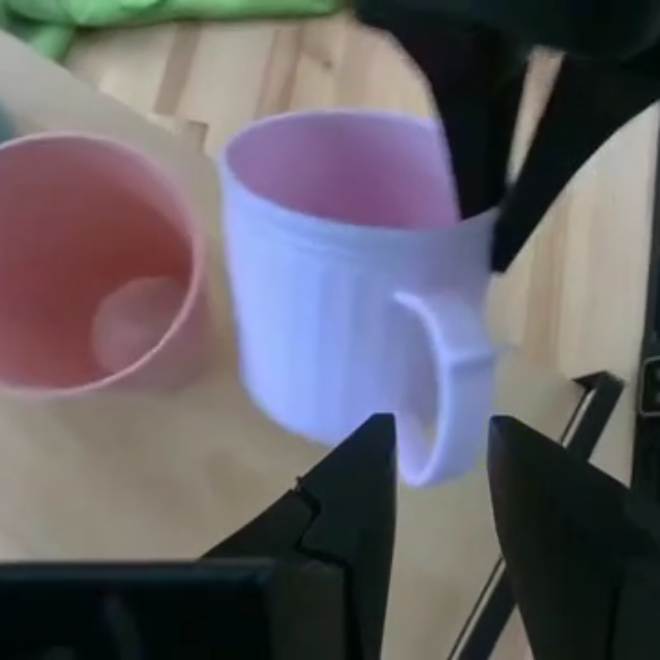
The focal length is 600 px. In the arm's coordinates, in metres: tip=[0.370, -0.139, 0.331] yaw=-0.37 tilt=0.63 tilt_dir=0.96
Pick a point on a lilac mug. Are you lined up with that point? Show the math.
Lilac mug: pixel (330, 275)
Spot straight below the gripper: (348, 474)
Offset right in the image: about -0.019 m
Offset up in the image: about 0.044 m
Image right, in the arm's axes = (cos(yaw), sin(yaw)) = (cos(-0.37), sin(-0.37)) = (0.932, -0.362)
Image up, in the arm's axes = (-sin(yaw), cos(yaw)) = (0.362, 0.932)
Move = offset right * image right + offset up * image up = -0.019 * (0.932, -0.362) + 0.044 * (0.362, 0.932) = (-0.002, 0.048) m
New position = tip + move = (0.370, -0.139) + (-0.002, 0.048) = (0.368, -0.091) m
Distance to move = sqrt((-0.002)^2 + 0.048^2) = 0.048 m
Lined up (within 0.02 m)? 0.048 >= 0.02, so no
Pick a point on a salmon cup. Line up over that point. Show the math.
Salmon cup: pixel (55, 257)
Spot straight below the gripper: (348, 474)
Offset right in the image: about -0.116 m
Offset up in the image: about 0.075 m
Image right, in the arm's axes = (cos(yaw), sin(yaw)) = (cos(-0.37), sin(-0.37)) = (0.932, -0.362)
Image up, in the arm's axes = (-sin(yaw), cos(yaw)) = (0.362, 0.932)
Move = offset right * image right + offset up * image up = -0.116 * (0.932, -0.362) + 0.075 * (0.362, 0.932) = (-0.081, 0.112) m
New position = tip + move = (0.370, -0.139) + (-0.081, 0.112) = (0.289, -0.027) m
Distance to move = sqrt((-0.081)^2 + 0.112^2) = 0.138 m
Lined up before the move (within 0.02 m)? 0.138 >= 0.02, so no
